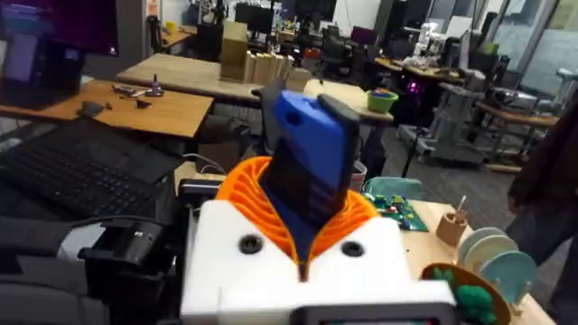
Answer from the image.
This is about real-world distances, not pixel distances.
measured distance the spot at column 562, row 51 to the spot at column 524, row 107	1.2 meters
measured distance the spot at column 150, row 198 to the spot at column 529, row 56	5.6 meters
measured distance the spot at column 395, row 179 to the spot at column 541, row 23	4.8 meters
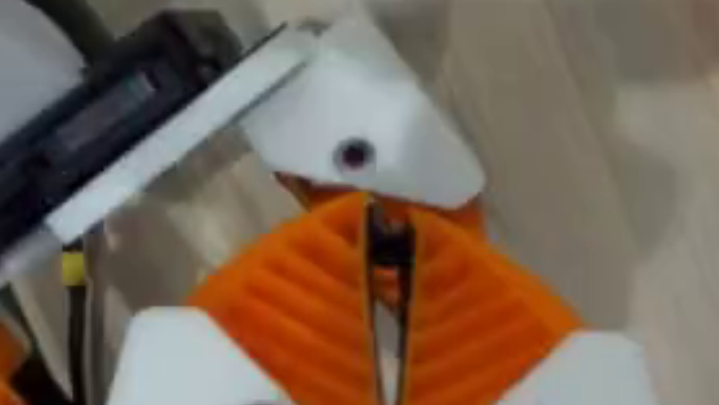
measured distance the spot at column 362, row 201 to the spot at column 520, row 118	0.2 meters
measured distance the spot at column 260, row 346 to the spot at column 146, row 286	0.3 meters
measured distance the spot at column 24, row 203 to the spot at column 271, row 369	0.1 meters
